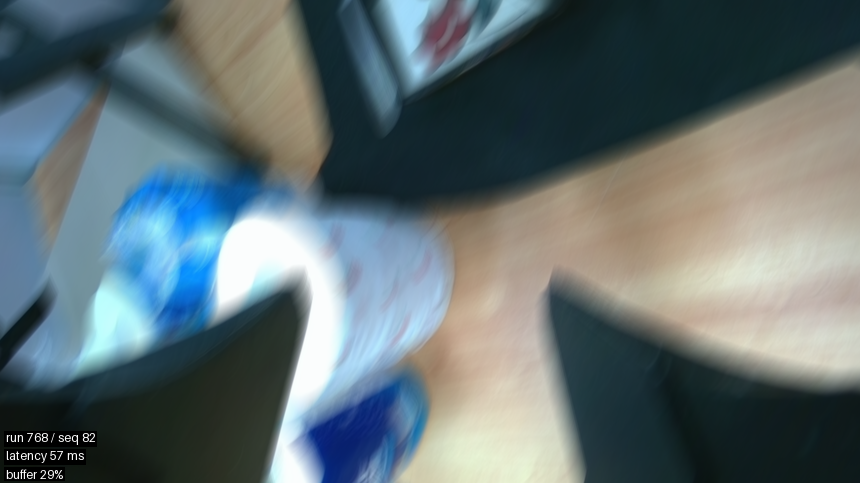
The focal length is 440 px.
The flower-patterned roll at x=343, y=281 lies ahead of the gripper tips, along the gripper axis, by 3.9 cm.
